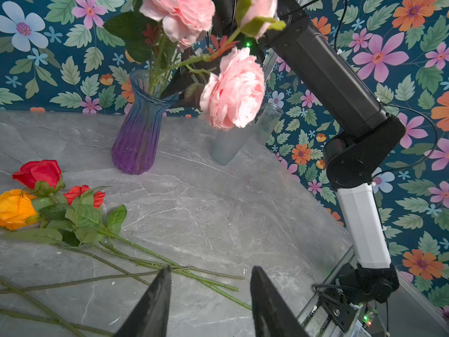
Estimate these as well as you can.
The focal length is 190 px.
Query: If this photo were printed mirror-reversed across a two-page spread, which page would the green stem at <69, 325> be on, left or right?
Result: right
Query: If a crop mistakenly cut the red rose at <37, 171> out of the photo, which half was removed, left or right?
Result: left
